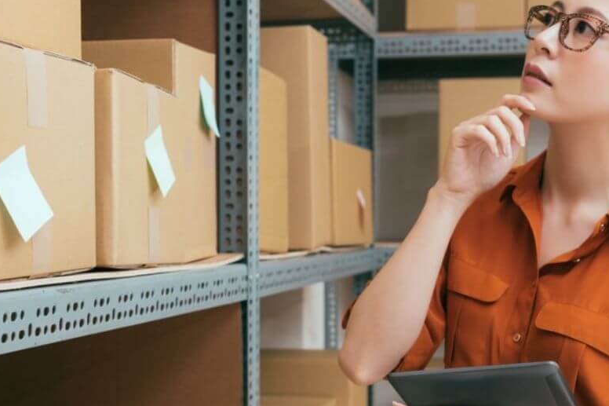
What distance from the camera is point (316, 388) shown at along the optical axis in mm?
2455

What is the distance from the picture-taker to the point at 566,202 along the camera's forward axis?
148 centimetres

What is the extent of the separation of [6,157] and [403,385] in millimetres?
566

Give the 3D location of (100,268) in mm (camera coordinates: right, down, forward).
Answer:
(-228, 74, 1209)

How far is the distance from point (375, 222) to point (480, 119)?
174 cm

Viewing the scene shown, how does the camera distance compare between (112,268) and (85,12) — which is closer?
(112,268)

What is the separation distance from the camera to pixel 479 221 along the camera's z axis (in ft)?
5.04

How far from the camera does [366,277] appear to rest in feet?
9.59

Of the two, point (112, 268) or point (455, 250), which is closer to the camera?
point (112, 268)

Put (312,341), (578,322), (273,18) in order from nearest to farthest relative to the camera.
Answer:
(578,322), (273,18), (312,341)

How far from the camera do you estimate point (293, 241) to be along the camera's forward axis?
2069 mm

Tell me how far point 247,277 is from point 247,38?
358 mm

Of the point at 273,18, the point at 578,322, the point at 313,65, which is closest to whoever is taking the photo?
the point at 578,322

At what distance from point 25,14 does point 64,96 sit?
0.09 meters

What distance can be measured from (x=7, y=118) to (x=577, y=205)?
0.79 meters

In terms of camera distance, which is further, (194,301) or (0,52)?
(194,301)

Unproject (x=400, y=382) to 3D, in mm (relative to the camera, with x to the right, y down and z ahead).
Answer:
(114, 213, 1286)

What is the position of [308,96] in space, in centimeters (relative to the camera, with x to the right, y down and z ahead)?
(1, -20, 208)

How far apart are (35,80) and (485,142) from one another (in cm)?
62

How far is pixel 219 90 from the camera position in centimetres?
164

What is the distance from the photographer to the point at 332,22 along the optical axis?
269cm

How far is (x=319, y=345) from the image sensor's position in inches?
123

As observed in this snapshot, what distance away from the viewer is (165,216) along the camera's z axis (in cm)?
137
